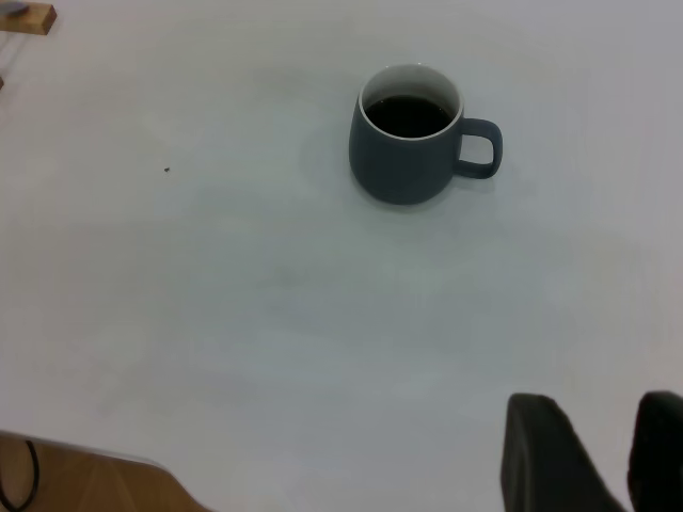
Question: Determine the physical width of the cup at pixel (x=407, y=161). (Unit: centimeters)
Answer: The cup at pixel (x=407, y=161): about 10.2 cm.

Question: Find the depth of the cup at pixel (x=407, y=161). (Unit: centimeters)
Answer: 51.3 cm, roughly.

